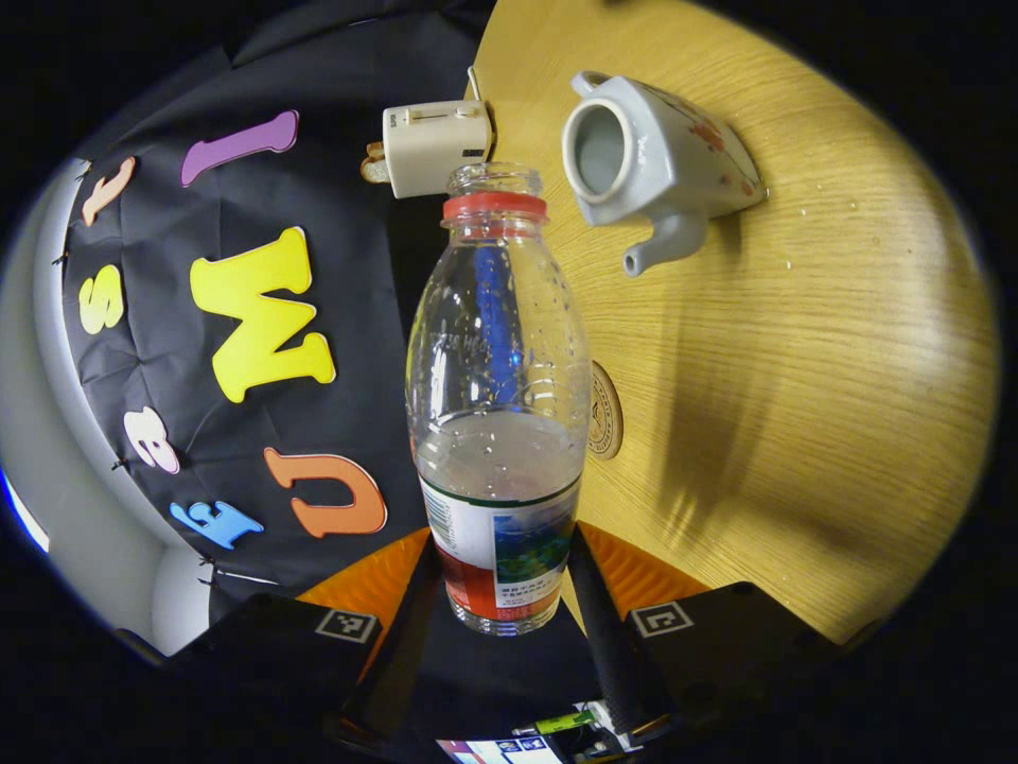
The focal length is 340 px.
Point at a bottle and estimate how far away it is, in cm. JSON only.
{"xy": [496, 362], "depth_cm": 8.8}
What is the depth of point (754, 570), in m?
0.139
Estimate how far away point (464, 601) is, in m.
0.118
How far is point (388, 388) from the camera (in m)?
0.653
